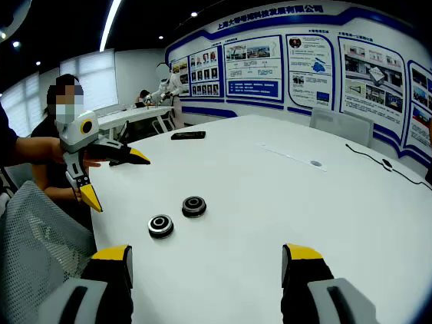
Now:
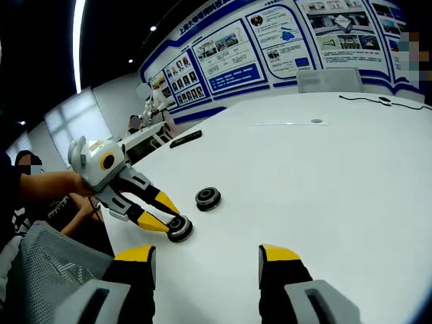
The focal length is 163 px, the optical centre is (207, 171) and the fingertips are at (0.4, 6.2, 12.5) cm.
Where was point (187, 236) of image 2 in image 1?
[167, 236]
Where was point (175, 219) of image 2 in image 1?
[159, 217]
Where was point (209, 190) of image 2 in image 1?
[198, 199]
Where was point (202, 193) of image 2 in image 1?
[191, 200]
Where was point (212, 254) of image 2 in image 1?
[186, 260]
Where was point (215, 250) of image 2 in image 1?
[189, 257]
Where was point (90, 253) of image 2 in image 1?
[71, 224]
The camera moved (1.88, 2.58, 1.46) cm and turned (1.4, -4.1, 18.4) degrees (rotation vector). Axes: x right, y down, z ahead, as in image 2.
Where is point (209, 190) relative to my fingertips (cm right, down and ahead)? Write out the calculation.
Same point in image 1: (198, 199)
Lens distortion: small
Without the rotation = (198, 199) rotated by (-1.4, 4.1, -18.4) degrees = (219, 203)
Parallax in y = 203 - 190 = 13 px
Pixels from centre = 203 - 171 = 32 px
Depth = (focal length * move down - pixels from centre * move ahead) / parallax = (163 * 2.58 - 32 * 1.46) / 13 = (420.54 - 46.72) / 13 = 373.82 / 13 = 28.8 cm
Right of the camera ≈ 0.5 cm
Down from the camera ≈ 3.4 cm
Offset = (right, down, depth) - fingertips = (0.5, 3.4, 28.8) - (0.4, 6.2, 12.5) = (0.1, -2.8, 16.3) cm
Is that point where the fingertips would close? no
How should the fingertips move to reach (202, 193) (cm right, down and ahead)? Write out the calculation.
Same point in image 1: (191, 200)
Lens distortion: small
Without the rotation = (191, 200) rotated by (-1.4, 4.1, -18.4) degrees = (213, 206)
Parallax in y = 206 - 193 = 13 px
Pixels from centre = 206 - 171 = 35 px
Depth = (focal length * move down - pixels from centre * move ahead) / parallax = (163 * 2.58 - 35 * 1.46) / 13 = (420.54 - 51.1) / 13 = 369.44 / 13 = 28.4 cm
Right of the camera = (x - centre x) * depth / focal length = (202 - 207) * 28.4 / 163 = -0.9 cm
Down from the camera = (y - centre y) * depth / focal length = (193 - 171) * 28.4 / 163 = 3.8 cm
Offset = (right, down, depth) - fingertips = (-0.9, 3.8, 28.4) - (0.4, 6.2, 12.5) = (-1.3, -2.4, 15.9) cm
Is that point where the fingertips would close? no
